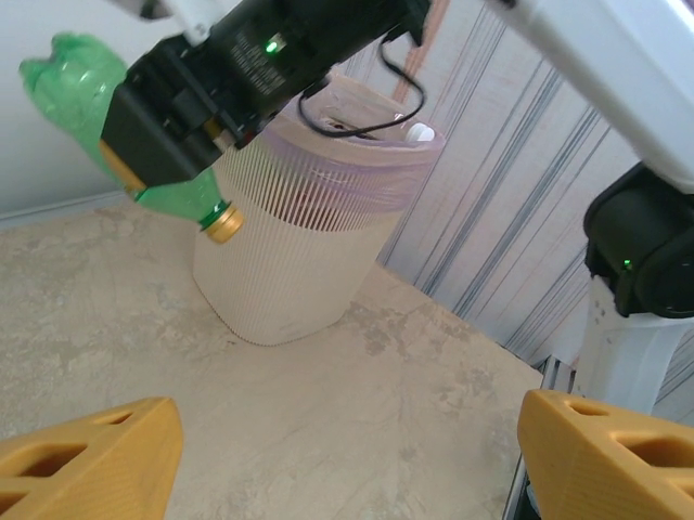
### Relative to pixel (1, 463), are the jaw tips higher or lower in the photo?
Higher

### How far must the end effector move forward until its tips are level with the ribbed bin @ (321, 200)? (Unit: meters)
About 0.334 meters

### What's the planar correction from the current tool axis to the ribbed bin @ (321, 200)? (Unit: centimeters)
2.4 centimeters to the left, 6.3 centimeters down

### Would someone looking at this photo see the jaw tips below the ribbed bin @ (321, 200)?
Yes

